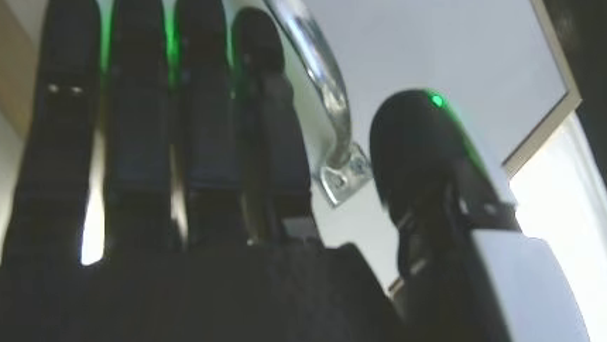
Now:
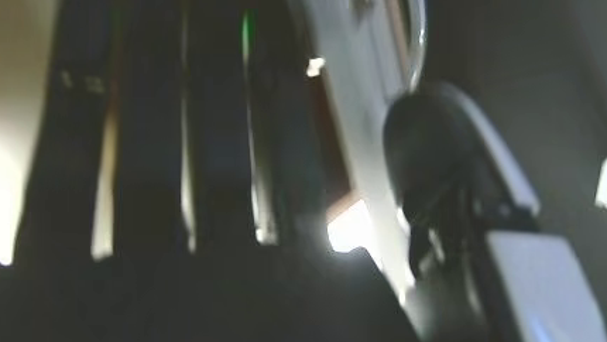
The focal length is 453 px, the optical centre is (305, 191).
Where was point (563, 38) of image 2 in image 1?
out of view
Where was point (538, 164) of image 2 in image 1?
out of view
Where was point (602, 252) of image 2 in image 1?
out of view
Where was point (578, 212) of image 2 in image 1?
out of view
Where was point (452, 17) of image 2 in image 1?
out of view
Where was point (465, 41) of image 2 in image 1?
out of view
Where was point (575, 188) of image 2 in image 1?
out of view
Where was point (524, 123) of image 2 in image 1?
out of view
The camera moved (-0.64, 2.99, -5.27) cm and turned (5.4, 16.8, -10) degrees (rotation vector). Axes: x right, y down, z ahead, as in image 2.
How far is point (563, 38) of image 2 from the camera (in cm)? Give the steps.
Same point in image 1: out of view, so can't triangulate
Depth ~ 75.6 cm
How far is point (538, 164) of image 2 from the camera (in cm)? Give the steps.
Same point in image 1: out of view, so can't triangulate
Depth ~ 84.2 cm
